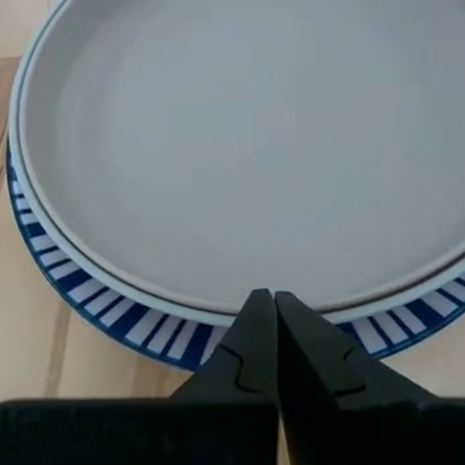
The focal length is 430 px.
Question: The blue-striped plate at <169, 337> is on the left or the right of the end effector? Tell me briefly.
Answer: Going by the photo, left.

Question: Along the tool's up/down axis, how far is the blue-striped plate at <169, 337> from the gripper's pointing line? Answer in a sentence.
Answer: That's 1 inch down, gripper frame.

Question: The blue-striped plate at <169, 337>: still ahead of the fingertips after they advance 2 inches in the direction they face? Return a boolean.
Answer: false

